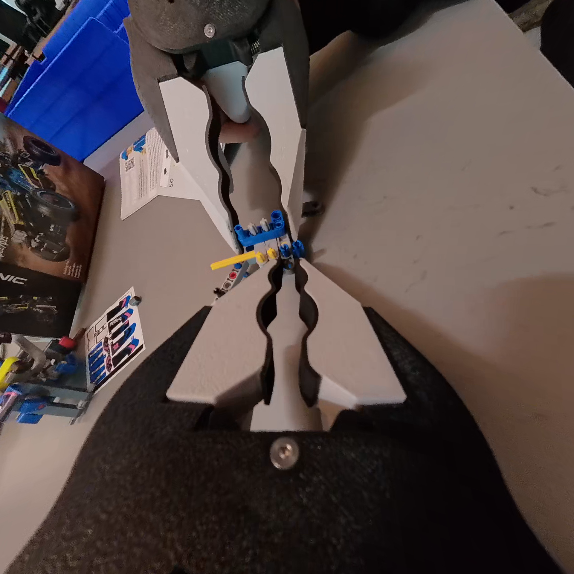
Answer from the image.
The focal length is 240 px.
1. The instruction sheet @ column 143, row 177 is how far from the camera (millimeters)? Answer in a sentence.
From where the picture was taken, the instruction sheet @ column 143, row 177 is about 316 millimetres away.
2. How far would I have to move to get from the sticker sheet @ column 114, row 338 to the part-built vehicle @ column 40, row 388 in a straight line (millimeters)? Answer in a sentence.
distance from the sticker sheet @ column 114, row 338 to the part-built vehicle @ column 40, row 388 is roughly 63 millimetres
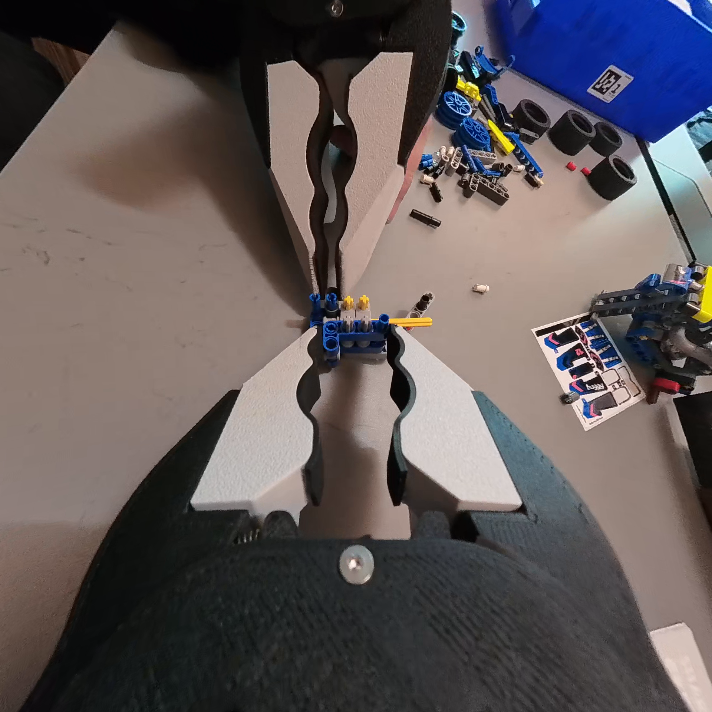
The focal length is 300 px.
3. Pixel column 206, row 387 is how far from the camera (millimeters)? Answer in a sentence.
From where the picture was taken, pixel column 206, row 387 is about 140 millimetres away.
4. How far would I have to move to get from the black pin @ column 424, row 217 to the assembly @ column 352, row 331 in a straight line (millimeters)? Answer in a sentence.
distance from the black pin @ column 424, row 217 to the assembly @ column 352, row 331 is roughly 135 millimetres
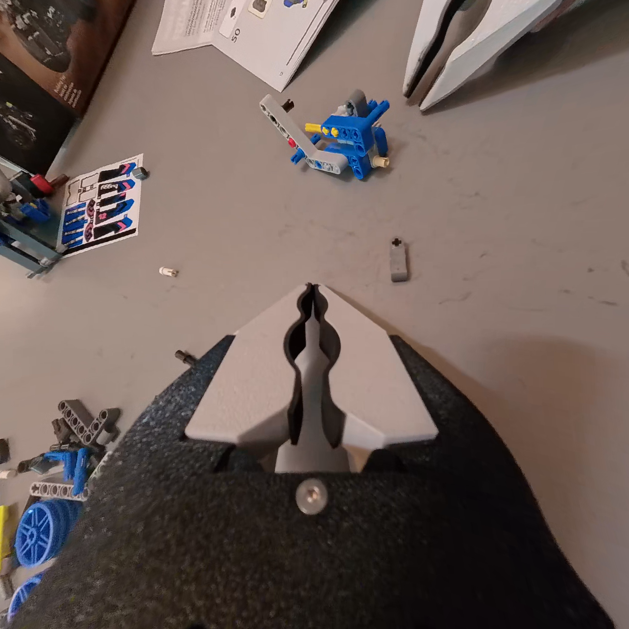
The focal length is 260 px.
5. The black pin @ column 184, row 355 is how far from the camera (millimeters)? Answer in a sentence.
From where the picture was taken, the black pin @ column 184, row 355 is about 160 millimetres away.
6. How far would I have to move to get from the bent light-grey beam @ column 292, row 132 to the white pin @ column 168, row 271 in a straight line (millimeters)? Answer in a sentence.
distance from the bent light-grey beam @ column 292, row 132 to the white pin @ column 168, row 271 is roughly 120 millimetres
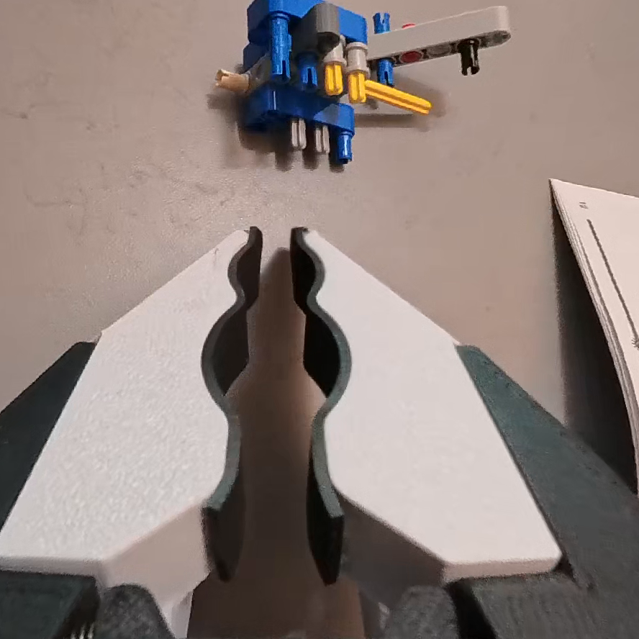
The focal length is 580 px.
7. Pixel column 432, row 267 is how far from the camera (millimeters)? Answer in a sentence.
From where the picture was taken, pixel column 432, row 267 is about 173 millimetres away.
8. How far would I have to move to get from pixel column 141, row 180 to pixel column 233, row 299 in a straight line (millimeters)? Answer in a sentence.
distance from pixel column 141, row 180 to pixel column 233, row 299 is roughly 64 millimetres
